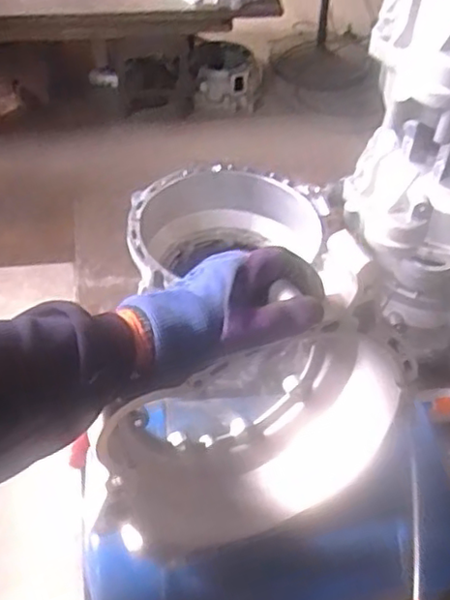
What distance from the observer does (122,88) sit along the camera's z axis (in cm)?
260.3

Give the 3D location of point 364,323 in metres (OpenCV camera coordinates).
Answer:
(0.119, 0.023, 0.543)

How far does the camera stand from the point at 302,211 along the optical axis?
1120 millimetres

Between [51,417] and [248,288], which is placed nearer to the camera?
[51,417]

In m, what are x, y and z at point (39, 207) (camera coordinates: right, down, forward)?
(-0.413, -0.195, 1.487)

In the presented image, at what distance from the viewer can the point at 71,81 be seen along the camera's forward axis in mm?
2579

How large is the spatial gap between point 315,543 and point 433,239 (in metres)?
0.52

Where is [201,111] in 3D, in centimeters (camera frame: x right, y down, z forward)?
(-8.3, -67.8, 252.0)

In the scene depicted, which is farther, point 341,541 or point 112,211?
point 112,211

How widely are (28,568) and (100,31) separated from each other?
1892mm

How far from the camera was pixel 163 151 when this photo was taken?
2.22 metres

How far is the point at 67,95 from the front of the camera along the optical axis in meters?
2.62

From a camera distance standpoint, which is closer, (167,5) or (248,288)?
(248,288)

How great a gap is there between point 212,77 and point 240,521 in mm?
2065

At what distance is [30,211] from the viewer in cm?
148.2

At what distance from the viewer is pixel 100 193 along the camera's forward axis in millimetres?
1476

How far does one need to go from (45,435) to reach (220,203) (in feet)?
2.57

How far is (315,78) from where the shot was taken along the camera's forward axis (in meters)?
2.62

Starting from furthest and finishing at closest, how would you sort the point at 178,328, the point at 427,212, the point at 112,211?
1. the point at 112,211
2. the point at 427,212
3. the point at 178,328

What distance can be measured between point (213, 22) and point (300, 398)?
1811 mm

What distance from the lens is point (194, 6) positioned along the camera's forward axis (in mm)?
2246

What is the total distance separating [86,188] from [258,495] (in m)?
0.97

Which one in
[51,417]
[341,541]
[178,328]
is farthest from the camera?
[341,541]
